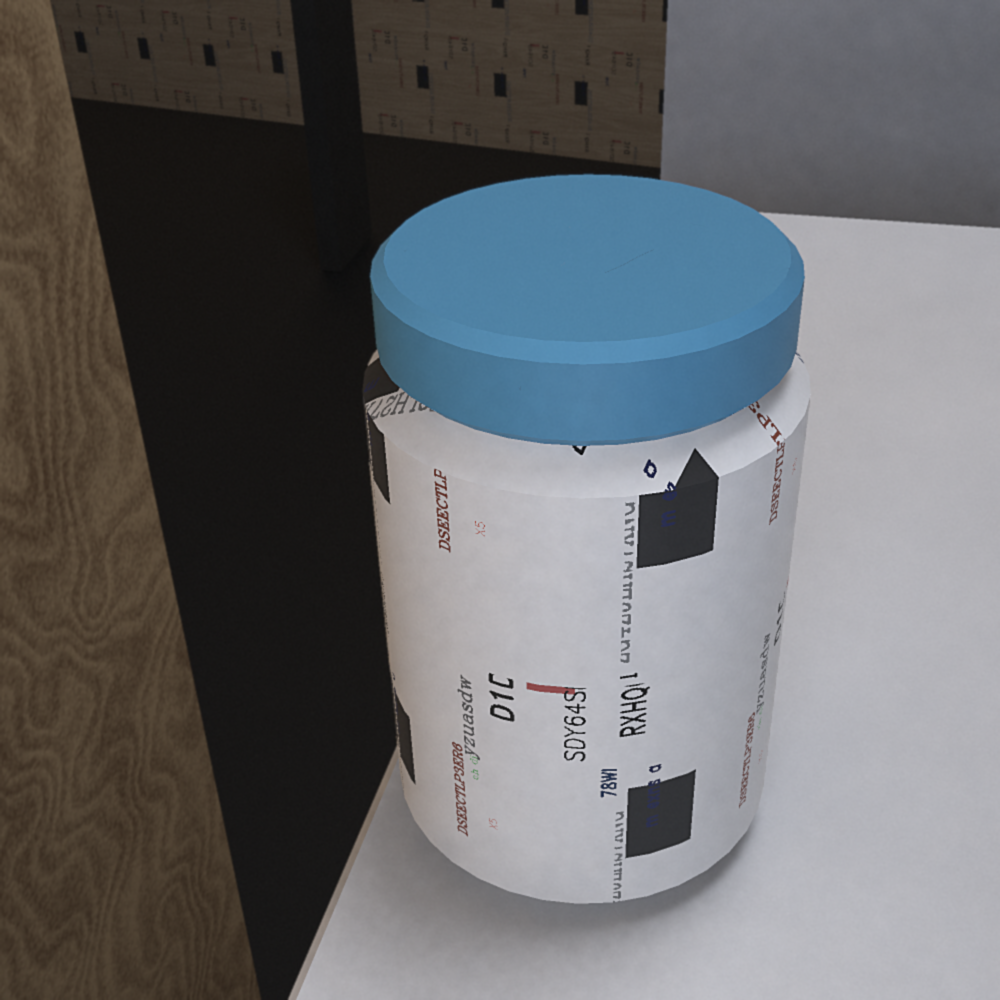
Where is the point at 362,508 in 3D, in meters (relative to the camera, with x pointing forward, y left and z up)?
(1.775, 0.184, -0.011)

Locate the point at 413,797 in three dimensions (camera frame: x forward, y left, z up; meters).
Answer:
(0.226, 0.015, -0.051)

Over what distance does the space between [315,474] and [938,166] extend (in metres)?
1.327

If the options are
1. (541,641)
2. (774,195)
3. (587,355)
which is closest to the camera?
(587,355)

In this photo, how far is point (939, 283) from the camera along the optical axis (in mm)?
414

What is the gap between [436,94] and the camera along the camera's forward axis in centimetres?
290.7

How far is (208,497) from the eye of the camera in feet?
5.930

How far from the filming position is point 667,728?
195mm

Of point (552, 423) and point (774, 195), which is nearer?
point (552, 423)

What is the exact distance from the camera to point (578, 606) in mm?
180

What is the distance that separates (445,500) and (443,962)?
0.082 m

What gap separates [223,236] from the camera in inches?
100.48

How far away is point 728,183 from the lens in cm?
63.6

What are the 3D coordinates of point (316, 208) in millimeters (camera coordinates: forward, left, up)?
(2334, 323, 514)

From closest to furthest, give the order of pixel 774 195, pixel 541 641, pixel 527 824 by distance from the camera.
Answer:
pixel 541 641 < pixel 527 824 < pixel 774 195

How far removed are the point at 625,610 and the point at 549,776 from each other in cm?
3.4

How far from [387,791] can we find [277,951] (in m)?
1.032

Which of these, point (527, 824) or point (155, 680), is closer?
point (527, 824)

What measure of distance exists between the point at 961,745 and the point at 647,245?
0.123m

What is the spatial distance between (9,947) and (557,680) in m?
0.443

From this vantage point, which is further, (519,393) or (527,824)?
(527,824)

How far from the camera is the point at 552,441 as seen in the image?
0.170 meters

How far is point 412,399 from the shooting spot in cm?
18.3
